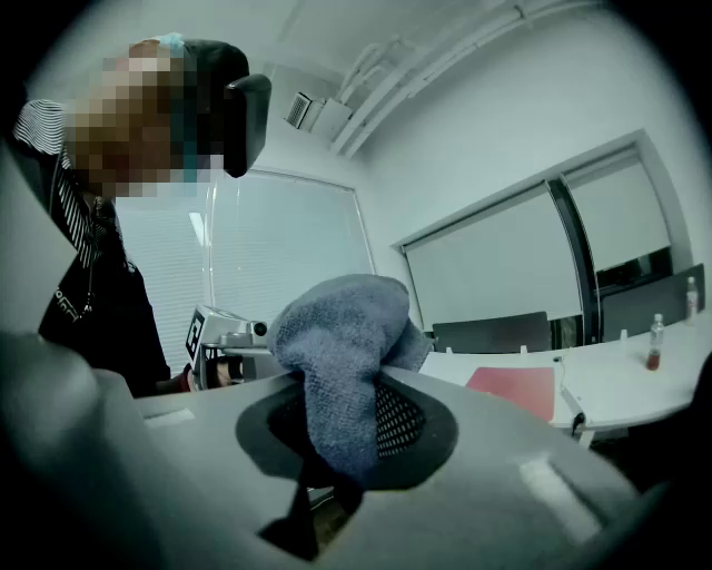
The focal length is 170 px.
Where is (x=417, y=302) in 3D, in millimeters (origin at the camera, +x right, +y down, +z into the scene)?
(598, 180, 1524)

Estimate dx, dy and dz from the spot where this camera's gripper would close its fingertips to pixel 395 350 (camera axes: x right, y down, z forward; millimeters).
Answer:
(36, -6, 6)

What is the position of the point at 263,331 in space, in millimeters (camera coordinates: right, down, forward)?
(-119, 63, 200)

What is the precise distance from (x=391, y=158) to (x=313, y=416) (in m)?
1.931

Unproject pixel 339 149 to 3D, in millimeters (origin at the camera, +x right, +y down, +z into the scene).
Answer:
(-147, -1352, 1439)

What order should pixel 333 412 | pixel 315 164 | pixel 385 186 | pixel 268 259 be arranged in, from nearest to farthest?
pixel 333 412 → pixel 268 259 → pixel 315 164 → pixel 385 186

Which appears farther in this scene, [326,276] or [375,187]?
[375,187]

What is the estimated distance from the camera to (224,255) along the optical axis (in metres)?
0.785

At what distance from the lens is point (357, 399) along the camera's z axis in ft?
0.250

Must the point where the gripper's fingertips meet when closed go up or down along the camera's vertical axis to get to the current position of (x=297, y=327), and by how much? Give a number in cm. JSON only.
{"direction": "up", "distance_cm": 2.9}

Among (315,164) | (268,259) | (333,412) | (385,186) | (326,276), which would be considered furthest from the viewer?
(385,186)

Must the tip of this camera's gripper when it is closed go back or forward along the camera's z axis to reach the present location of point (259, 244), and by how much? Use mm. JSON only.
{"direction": "forward", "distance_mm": 807}

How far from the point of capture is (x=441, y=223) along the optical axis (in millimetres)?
1199

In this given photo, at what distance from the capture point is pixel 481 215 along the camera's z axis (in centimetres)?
101.5

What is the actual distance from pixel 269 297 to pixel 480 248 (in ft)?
4.738

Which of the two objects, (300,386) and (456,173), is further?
(456,173)

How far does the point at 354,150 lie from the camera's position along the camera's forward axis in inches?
57.94

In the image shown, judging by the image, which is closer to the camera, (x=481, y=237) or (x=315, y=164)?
(x=481, y=237)

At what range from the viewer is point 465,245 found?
113.8cm

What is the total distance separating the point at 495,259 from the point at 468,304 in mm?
387

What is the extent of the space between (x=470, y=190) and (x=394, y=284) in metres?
1.293

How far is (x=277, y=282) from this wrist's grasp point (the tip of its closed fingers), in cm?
93.9

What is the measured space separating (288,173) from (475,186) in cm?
134.3

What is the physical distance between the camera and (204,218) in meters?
0.742

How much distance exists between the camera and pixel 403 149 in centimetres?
130.9

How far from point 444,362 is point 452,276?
0.663 m

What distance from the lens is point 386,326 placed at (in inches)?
3.80
